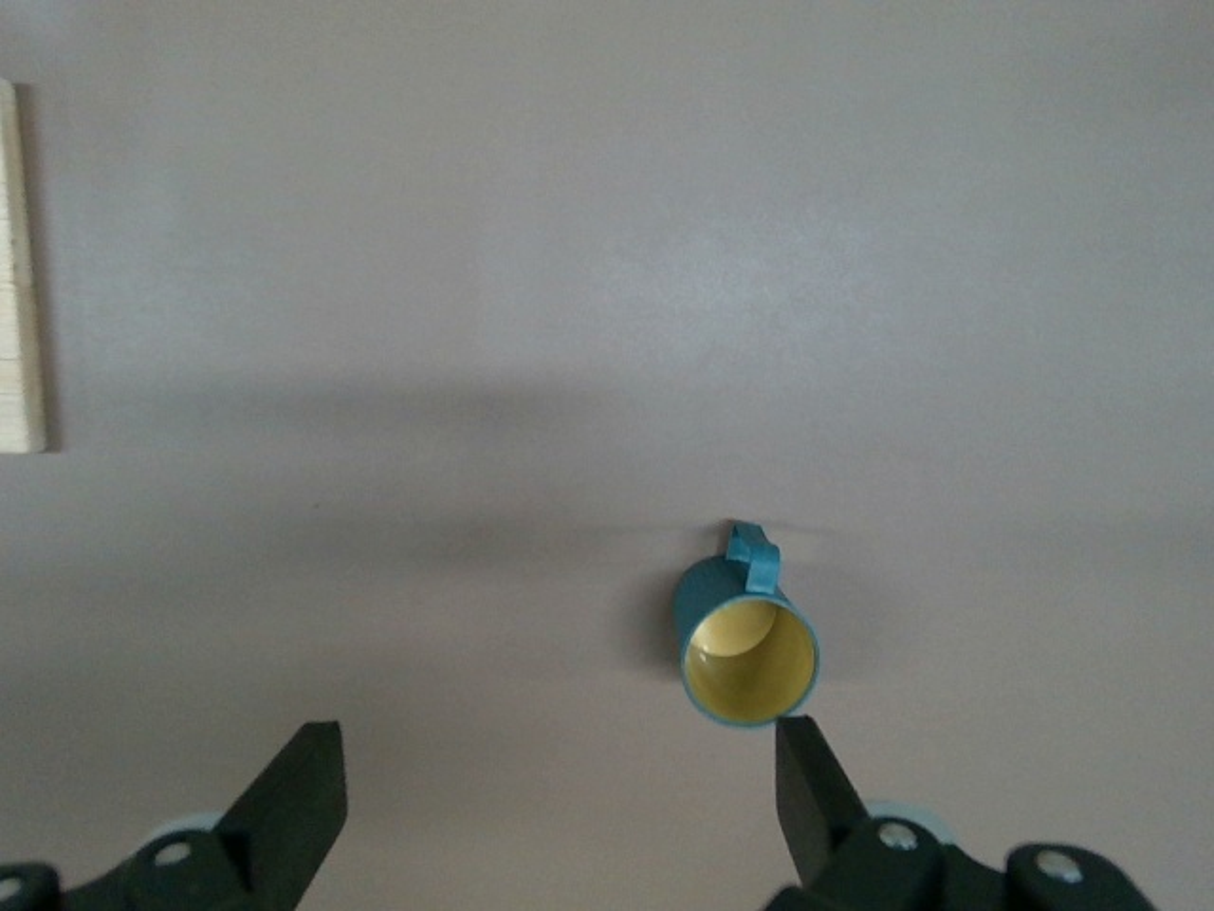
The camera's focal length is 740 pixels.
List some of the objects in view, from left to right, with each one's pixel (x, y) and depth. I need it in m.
1. light wooden board: [21, 397], 0.478 m
2. blue mug: [748, 655], 0.506 m

